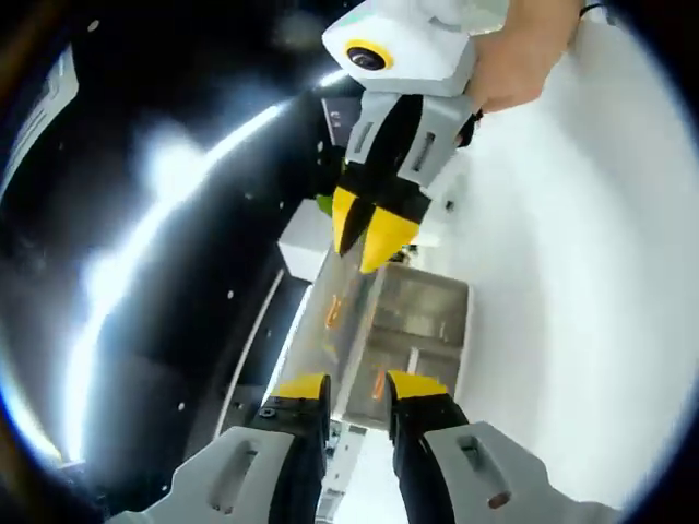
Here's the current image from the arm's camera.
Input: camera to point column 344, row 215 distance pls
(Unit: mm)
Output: 160mm.
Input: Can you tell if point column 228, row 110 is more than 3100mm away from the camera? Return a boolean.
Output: False
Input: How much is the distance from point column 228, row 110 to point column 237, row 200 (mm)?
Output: 1147mm.
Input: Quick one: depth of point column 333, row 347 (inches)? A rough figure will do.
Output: 9in.
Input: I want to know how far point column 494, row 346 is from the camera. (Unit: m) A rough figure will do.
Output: 0.20m.
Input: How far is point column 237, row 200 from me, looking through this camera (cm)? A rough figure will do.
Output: 257cm.
